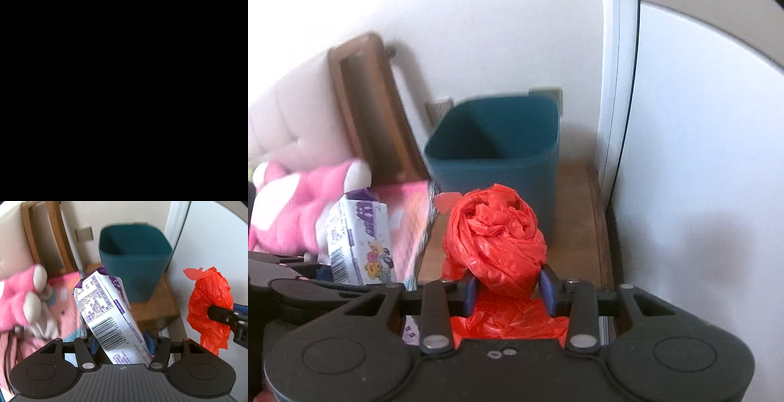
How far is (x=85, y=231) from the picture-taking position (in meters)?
0.470

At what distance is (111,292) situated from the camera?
10.4 centimetres

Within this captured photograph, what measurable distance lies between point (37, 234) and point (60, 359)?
1.940 feet

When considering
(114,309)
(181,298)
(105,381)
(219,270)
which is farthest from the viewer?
(181,298)

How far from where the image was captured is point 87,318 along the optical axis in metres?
0.106

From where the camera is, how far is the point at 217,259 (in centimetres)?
30.3

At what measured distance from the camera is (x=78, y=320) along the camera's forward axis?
45.8cm

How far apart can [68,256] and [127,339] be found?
1.675ft

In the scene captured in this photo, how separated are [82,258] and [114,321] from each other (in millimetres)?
643

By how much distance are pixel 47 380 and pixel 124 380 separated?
4.1 cm

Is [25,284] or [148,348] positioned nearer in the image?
[148,348]

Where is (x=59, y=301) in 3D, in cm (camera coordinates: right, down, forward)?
(-30.0, -1.4, 49.3)

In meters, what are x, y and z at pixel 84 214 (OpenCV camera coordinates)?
(-0.174, -0.408, 0.386)

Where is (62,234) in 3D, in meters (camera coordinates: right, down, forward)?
(-0.255, -0.290, 0.369)

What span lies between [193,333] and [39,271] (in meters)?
0.809

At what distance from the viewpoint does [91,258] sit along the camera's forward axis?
2.116 ft

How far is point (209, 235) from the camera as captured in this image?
0.979ft

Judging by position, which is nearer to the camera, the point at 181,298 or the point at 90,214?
the point at 90,214

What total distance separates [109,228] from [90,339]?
424 millimetres

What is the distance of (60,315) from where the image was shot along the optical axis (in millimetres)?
451

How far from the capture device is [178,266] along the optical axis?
1.942ft

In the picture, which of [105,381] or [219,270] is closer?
[105,381]

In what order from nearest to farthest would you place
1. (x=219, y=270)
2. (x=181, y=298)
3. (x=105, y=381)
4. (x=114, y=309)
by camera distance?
(x=105, y=381) → (x=114, y=309) → (x=219, y=270) → (x=181, y=298)
